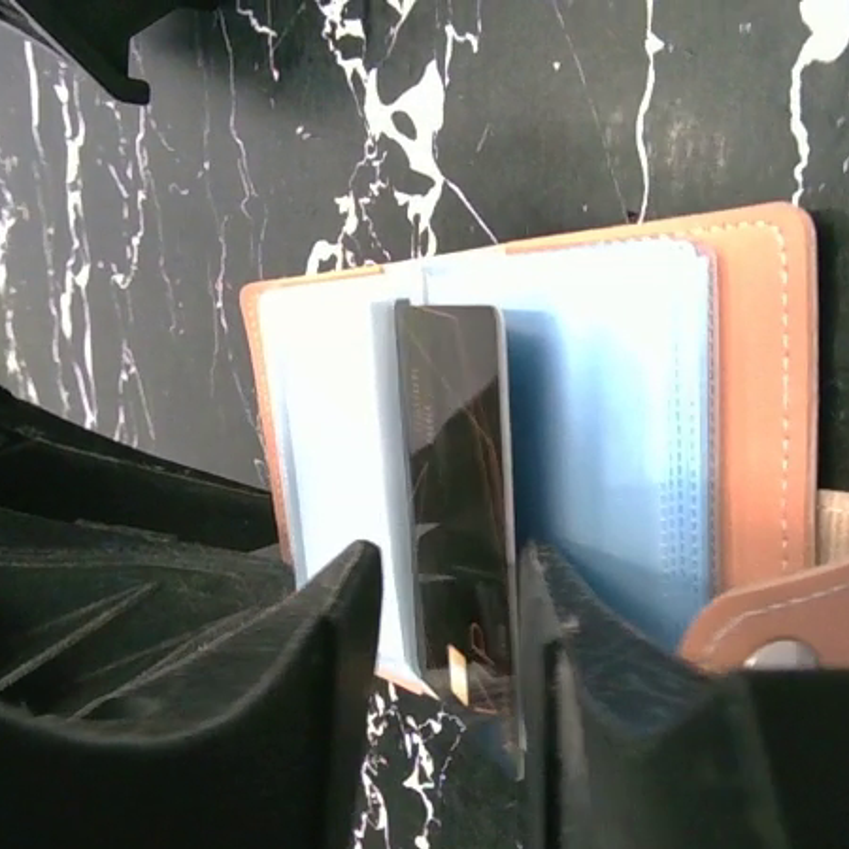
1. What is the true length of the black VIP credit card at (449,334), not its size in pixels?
It measures roughly 78 mm.
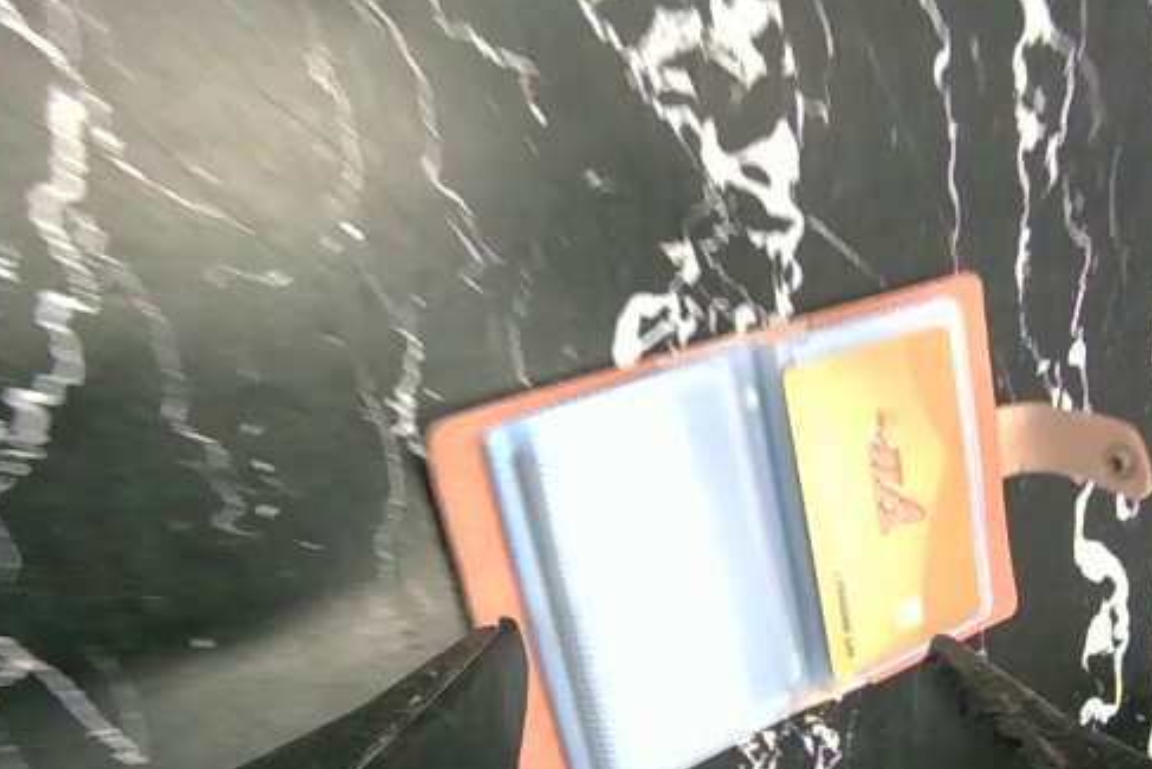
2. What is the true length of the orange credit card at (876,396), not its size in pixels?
It measures roughly 86 mm.
